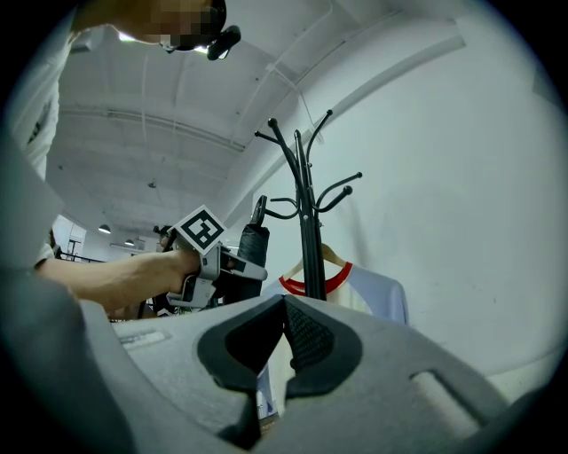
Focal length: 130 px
<question>Is distance camera to the spot at pixel (330,275) smaller than 0.2 metres?</question>
<answer>No.</answer>
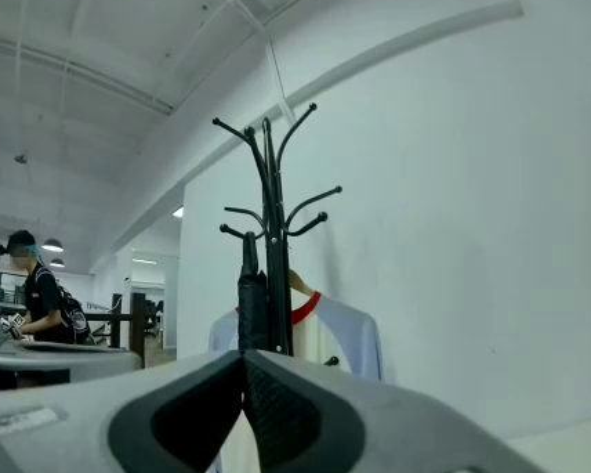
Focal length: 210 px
<question>Is distance camera to the spot at pixel (129,78) smaller than 3 metres?</question>
<answer>Yes.</answer>
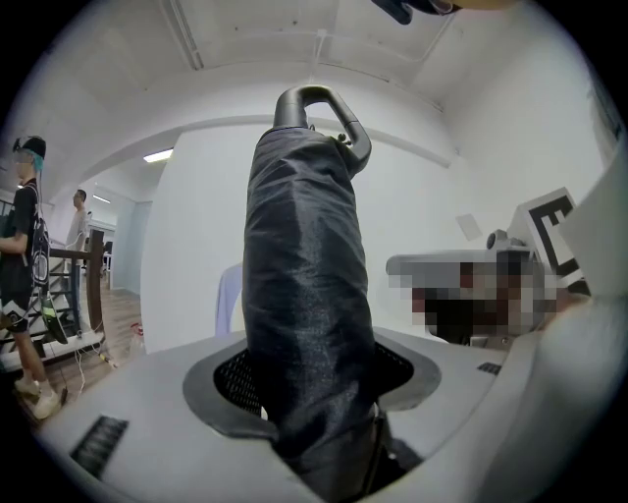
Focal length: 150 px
<question>Is distance camera to the spot at pixel (326,198) smaller than 0.1 metres?</question>
<answer>Yes.</answer>
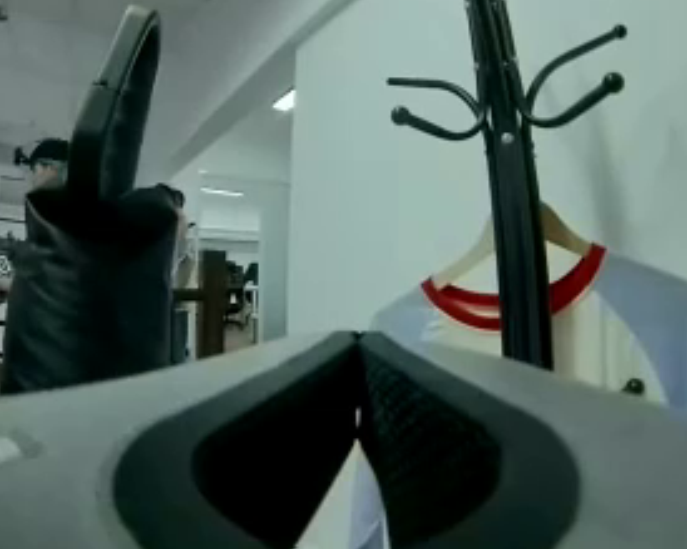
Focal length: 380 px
<question>Is distance camera to the spot at pixel (53,359) smaller than 0.095 metres?</question>
<answer>No.</answer>
